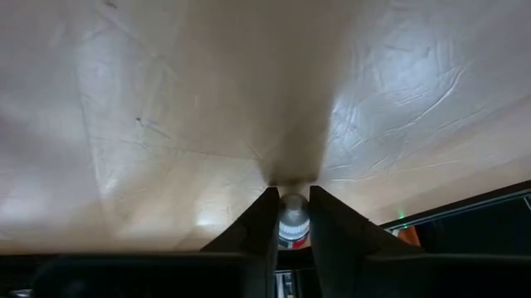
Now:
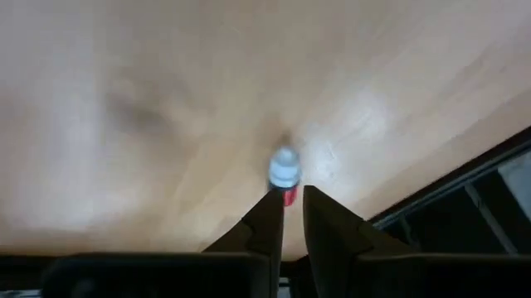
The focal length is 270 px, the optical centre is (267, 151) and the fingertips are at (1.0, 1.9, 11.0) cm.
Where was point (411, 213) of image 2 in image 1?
[445, 217]
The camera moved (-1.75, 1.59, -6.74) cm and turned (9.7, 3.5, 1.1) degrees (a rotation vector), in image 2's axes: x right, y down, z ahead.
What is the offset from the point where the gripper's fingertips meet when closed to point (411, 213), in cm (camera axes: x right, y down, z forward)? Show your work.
Same point in image 1: (445, 217)
Lens distortion: small
Without the rotation = (445, 217) rotated by (-9.7, -3.5, -1.1) degrees = (433, 261)
Disparity in y = 261 - 213 = 48 px
Pixels from centre = 261 - 151 = 110 px
Depth = (focal length * move down - pixels from centre * move ahead) / disparity = (270 * 1.59 - 110 * (-6.74)) / 48 = (429.3 - (-741.4)) / 48 = 1170.7 / 48 = 24.4 cm
Right of the camera = (x - centre x) * depth / focal length = (411 - 267) * 24.4 / 270 = 13.0 cm
Down from the camera = (y - centre y) * depth / focal length = (213 - 151) * 24.4 / 270 = 5.6 cm
From the fingertips = (right, down, depth) - fingertips = (13.0, 5.6, 24.4) - (1.0, 1.9, 11.0) = (12.0, 3.7, 13.4) cm
Between the fingers? no
